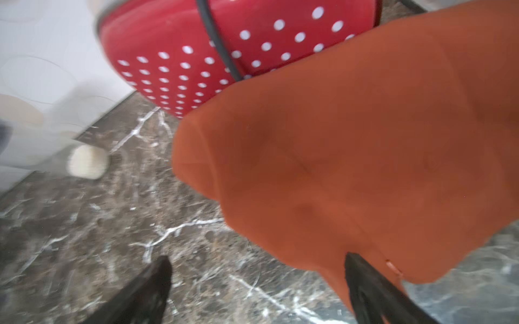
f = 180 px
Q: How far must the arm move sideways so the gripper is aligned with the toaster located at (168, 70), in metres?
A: About 0.083m left, I think.
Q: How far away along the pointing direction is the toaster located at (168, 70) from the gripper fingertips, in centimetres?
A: Approximately 11.9cm.
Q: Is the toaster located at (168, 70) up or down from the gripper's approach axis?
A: It's up.
